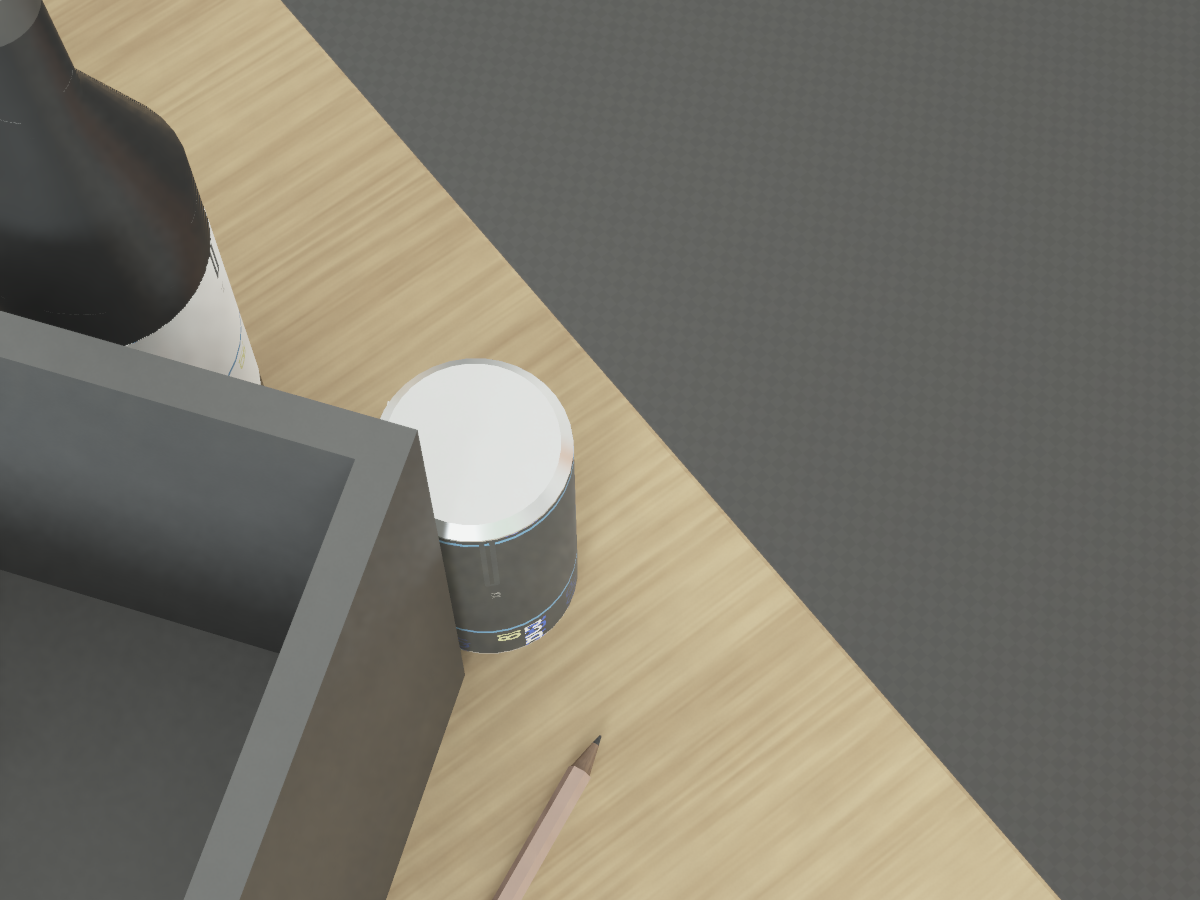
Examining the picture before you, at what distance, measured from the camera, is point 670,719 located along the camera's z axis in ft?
2.588

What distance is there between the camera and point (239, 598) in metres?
0.748

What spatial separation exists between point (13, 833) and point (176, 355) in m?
0.194

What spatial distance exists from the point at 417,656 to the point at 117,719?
0.511 feet

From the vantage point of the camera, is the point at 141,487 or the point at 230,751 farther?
the point at 230,751

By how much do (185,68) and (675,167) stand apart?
1.086 m

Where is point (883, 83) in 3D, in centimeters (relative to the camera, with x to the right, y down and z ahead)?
(26.4, -34.2, 199.5)

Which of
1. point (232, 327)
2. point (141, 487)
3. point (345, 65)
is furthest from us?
point (345, 65)

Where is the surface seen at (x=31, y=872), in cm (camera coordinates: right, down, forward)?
(-20.3, 15.1, 76.3)

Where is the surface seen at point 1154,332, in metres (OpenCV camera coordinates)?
(0.489, -0.104, 1.889)

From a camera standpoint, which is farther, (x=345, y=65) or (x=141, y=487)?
(x=345, y=65)

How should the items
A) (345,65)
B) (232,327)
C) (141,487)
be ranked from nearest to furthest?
(141,487)
(232,327)
(345,65)

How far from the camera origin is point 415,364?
84.8 centimetres

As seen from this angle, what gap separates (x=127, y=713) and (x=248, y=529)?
0.482 ft

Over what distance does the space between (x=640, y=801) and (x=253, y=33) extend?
1.218 feet

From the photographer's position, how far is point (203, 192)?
2.889 ft

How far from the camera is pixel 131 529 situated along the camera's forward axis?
0.714 meters

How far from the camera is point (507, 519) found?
0.690 m

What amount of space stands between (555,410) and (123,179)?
0.524ft

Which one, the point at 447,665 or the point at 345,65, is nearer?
the point at 447,665

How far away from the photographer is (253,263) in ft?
2.844

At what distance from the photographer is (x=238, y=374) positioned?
76.0 centimetres

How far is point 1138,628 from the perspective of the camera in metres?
1.777
